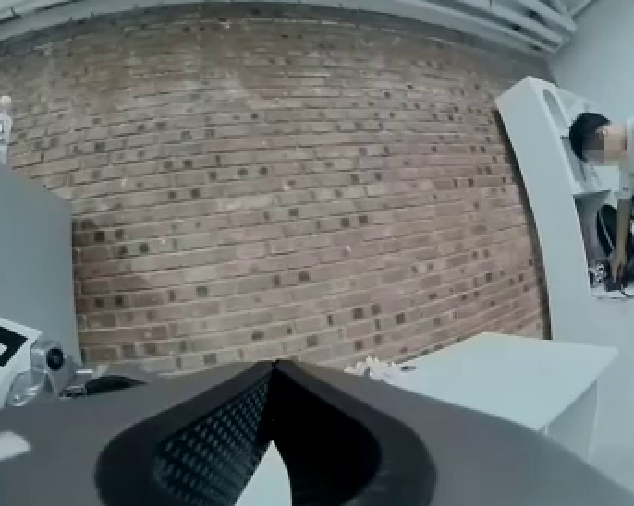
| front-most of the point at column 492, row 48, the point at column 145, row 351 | the point at column 145, row 351 |
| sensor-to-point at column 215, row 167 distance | 93.5 centimeters |
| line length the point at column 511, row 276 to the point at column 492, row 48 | 162.6 centimeters |
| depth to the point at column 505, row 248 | 132.0 centimeters |
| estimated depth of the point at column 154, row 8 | 91.5 centimeters |
